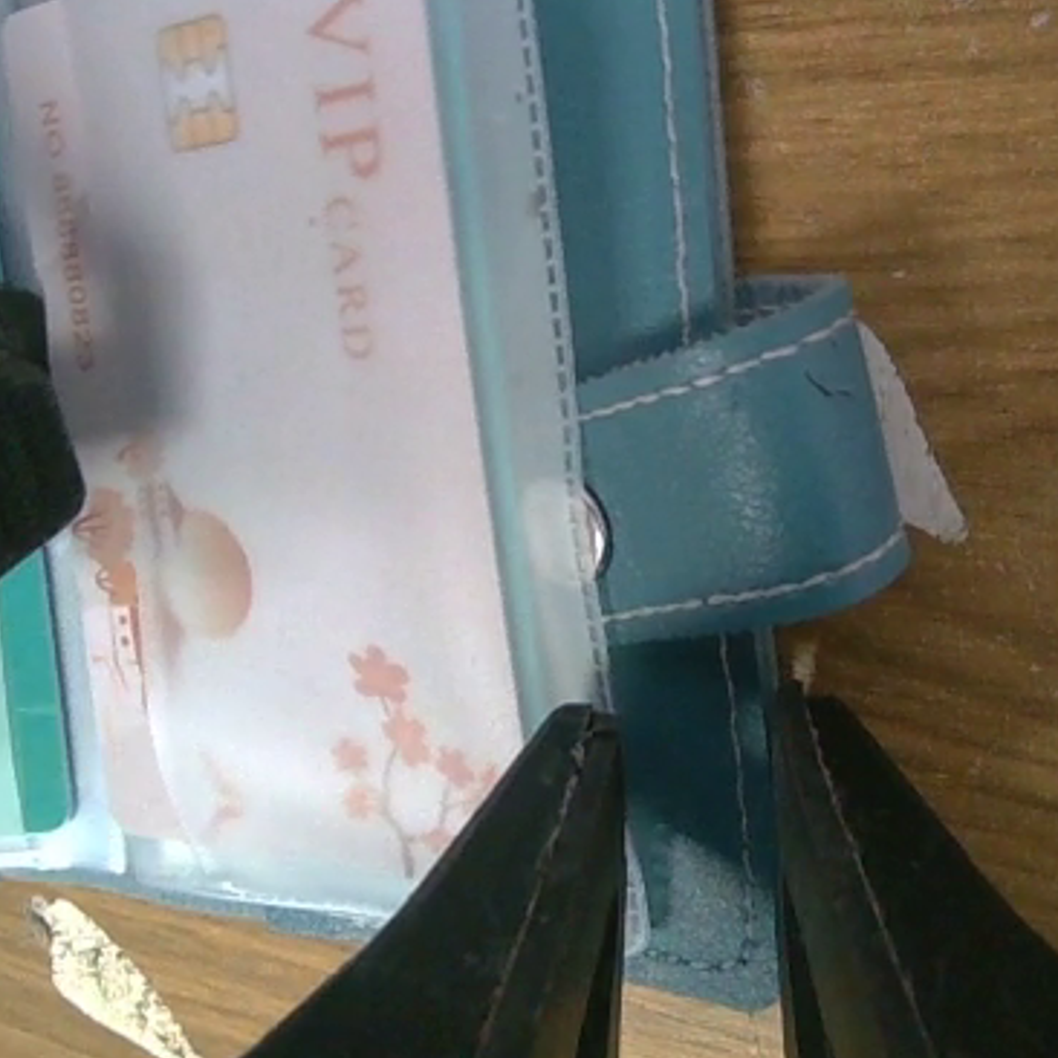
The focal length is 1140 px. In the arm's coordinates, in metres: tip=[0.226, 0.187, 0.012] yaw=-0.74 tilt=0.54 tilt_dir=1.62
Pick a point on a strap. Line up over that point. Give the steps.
Strap: at (732, 452)
Going straight down, the gripper lands at: (701, 766)
Error right in the picture ≈ 0.006 m
Error up in the picture ≈ 0.029 m
Picture right, in the arm's axes = (cos(yaw), sin(yaw)) = (cos(-0.74), sin(-0.74)) = (0.738, -0.674)
Picture up, in the arm's axes = (-sin(yaw), cos(yaw)) = (0.674, 0.738)
Move = error right × picture right + error up × picture up = 0.006 × (0.738, -0.674) + 0.029 × (0.674, 0.738) = (0.024, 0.017) m
Target = tip + move = (0.226, 0.187) + (0.024, 0.017) = (0.250, 0.204) m
Distance to move = √(0.024² + 0.017²) = 0.029 m
Lined up before moving (within 0.02 m)? 0.029 ≥ 0.02, so no
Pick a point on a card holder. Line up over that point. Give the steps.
Card holder: at (674, 409)
Going straight down, the gripper lands at: (701, 766)
Error right in the picture ≈ 0.002 m
Error up in the picture ≈ 0.032 m
Picture right, in the arm's axes = (cos(yaw), sin(yaw)) = (cos(-0.74), sin(-0.74)) = (0.738, -0.674)
Picture up, in the arm's axes = (-sin(yaw), cos(yaw)) = (0.674, 0.738)
Move = error right × picture right + error up × picture up = 0.002 × (0.738, -0.674) + 0.032 × (0.674, 0.738) = (0.023, 0.022) m
Target = tip + move = (0.226, 0.187) + (0.023, 0.022) = (0.249, 0.209) m
Distance to move = √(0.023² + 0.022²) = 0.032 m
Lined up before moving (within 0.02 m)? 0.032 ≥ 0.02, so no
